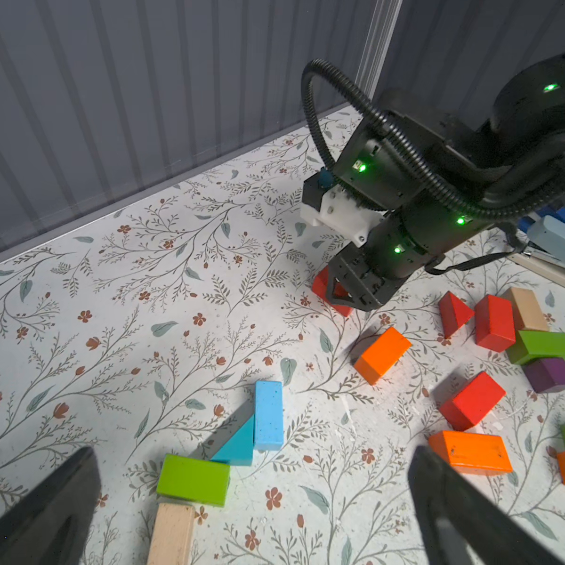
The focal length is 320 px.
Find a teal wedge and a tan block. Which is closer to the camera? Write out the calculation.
Teal wedge: at (239, 442), depth ≈ 29.5 cm
Tan block: at (172, 534), depth ≈ 25.2 cm
Comparison: 25.2 < 29.5
Answer: tan block
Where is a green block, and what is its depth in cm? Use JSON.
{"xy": [194, 480], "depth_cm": 27.5}
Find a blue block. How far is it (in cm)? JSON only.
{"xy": [269, 413], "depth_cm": 31.2}
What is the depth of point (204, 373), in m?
0.360
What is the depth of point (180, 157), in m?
0.579
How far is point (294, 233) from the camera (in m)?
0.495
